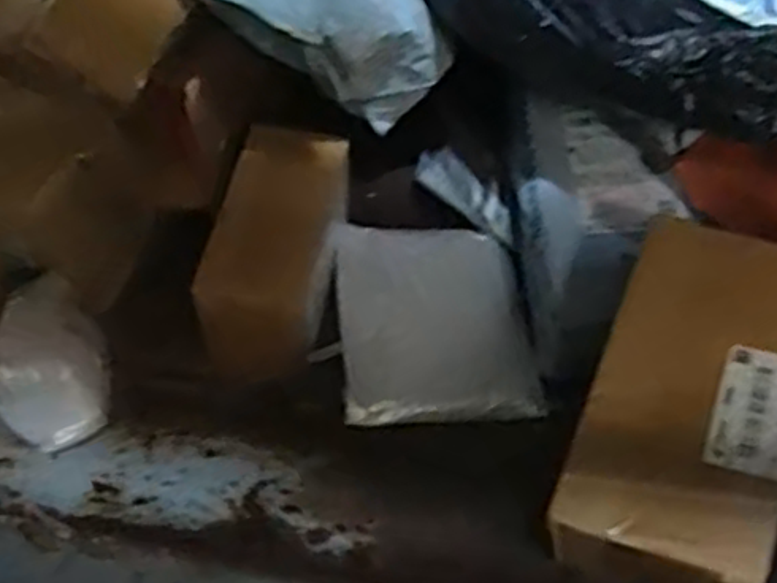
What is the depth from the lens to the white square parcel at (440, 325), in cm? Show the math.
Edges: (337, 329), (525, 329)
True span across the line of sight ≈ 14.0 cm
Span in pixels = 525 - 337 = 188 px
Focal length ≈ 980 px
Depth = focal length × true span / span in pixels = 980 × 14.0 / 188 = 73.0 cm
